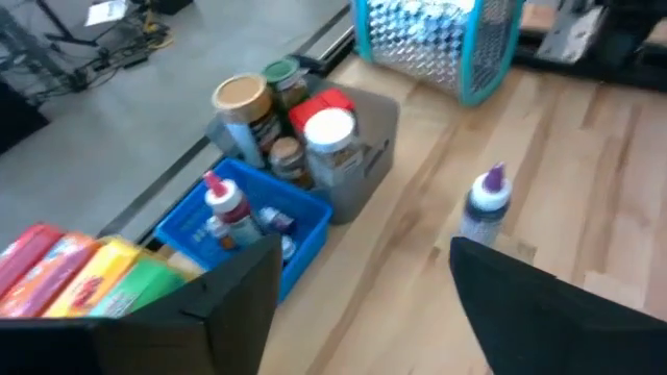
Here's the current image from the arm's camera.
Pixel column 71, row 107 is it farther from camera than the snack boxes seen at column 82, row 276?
yes
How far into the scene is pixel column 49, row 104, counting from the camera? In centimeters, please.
225.9 centimeters
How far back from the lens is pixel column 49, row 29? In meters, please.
2.670 meters
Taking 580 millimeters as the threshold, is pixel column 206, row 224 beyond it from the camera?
no
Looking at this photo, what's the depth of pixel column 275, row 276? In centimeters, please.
10.1 centimeters
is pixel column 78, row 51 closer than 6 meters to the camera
yes
